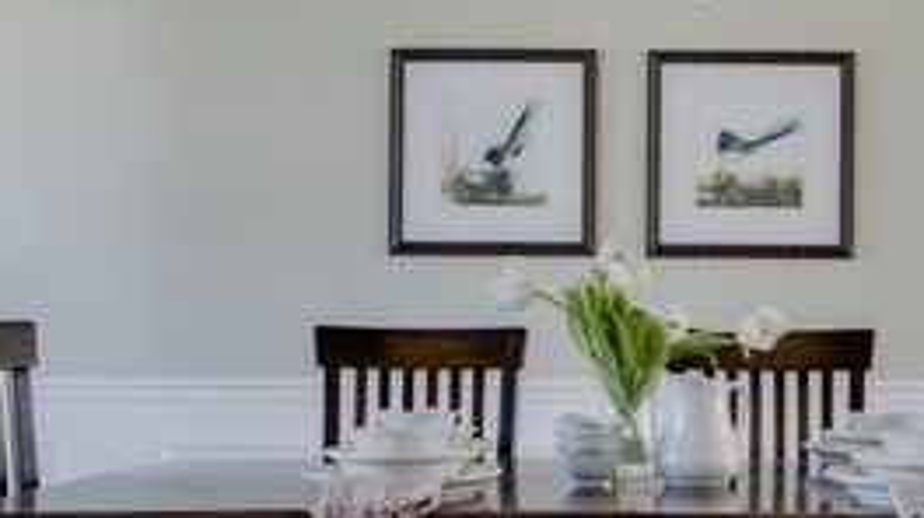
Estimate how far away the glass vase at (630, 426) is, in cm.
227.7
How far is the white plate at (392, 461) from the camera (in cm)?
200.8
